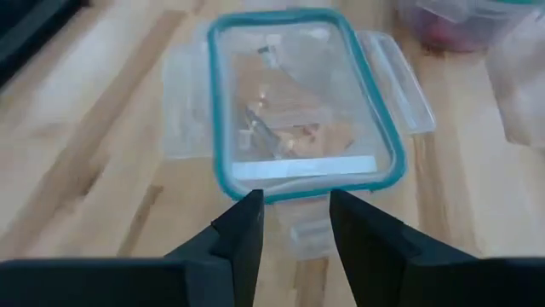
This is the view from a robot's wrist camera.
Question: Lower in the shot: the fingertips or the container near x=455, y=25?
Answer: the fingertips

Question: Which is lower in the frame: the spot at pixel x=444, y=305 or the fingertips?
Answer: the spot at pixel x=444, y=305

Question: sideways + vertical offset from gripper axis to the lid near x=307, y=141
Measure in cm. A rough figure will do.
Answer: 2 centimetres to the right; 2 centimetres down

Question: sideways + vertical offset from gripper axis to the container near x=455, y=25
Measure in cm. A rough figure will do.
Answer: 18 centimetres to the right; 9 centimetres up

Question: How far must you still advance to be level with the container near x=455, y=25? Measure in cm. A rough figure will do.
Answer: approx. 23 centimetres

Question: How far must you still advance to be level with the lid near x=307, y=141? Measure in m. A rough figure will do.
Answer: approx. 0.15 metres

